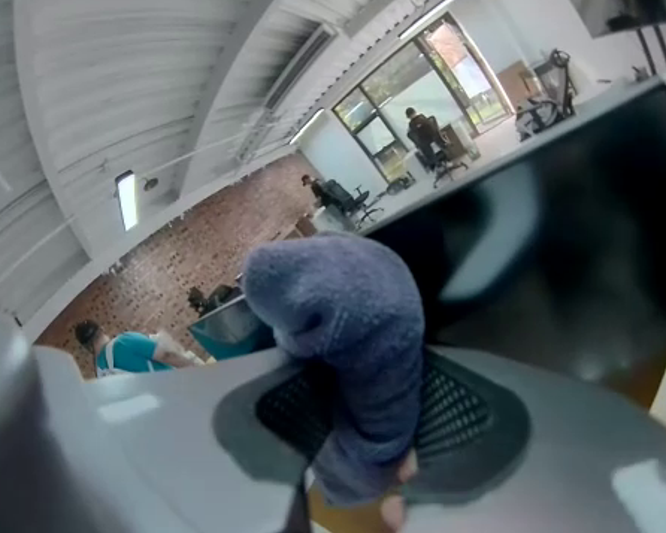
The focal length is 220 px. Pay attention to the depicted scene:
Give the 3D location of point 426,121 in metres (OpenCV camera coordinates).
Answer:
(1.231, -1.970, 2.488)

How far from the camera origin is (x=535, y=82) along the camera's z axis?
6.399 feet

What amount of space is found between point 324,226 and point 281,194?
3.911ft

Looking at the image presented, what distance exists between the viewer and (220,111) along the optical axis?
2.41 metres

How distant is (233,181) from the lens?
13.258 feet

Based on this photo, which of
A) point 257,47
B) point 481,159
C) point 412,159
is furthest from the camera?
point 412,159

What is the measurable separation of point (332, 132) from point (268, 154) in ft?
5.44

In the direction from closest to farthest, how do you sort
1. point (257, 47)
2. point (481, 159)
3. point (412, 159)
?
1. point (257, 47)
2. point (481, 159)
3. point (412, 159)

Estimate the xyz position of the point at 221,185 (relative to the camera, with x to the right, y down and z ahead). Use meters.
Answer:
(-2.095, -1.420, 3.870)

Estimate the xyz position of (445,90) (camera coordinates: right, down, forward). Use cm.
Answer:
(215.4, -349.3, 326.3)

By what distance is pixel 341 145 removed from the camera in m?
5.03

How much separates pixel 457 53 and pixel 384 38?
1.47 metres

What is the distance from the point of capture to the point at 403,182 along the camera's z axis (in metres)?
4.42

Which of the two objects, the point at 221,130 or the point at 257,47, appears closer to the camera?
the point at 257,47

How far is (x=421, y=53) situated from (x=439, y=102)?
1.09m

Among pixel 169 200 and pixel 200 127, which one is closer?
pixel 200 127

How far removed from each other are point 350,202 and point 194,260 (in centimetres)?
300.8

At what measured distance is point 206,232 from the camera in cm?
361.5

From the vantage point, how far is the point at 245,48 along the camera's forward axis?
145.6 centimetres

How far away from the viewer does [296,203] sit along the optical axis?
4.83 metres

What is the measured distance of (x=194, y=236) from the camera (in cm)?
348.4

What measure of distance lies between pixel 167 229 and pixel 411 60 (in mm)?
5426

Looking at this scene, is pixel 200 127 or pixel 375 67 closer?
pixel 200 127
